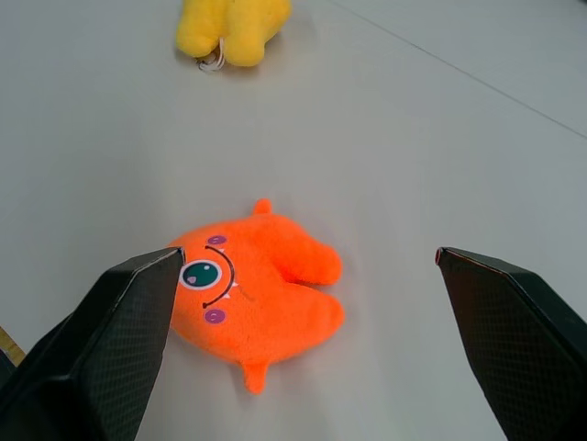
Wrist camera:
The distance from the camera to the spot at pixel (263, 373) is 18.8 cm.
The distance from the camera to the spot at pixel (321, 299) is 20.2 cm.
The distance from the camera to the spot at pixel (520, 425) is 6.8 cm.
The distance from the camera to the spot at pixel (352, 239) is 26.1 cm.
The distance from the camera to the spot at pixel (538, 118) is 36.5 cm.
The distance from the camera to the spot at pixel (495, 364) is 7.5 cm.
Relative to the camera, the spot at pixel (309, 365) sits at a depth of 22.1 cm.
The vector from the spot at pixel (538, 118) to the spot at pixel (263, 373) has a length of 36.9 cm.
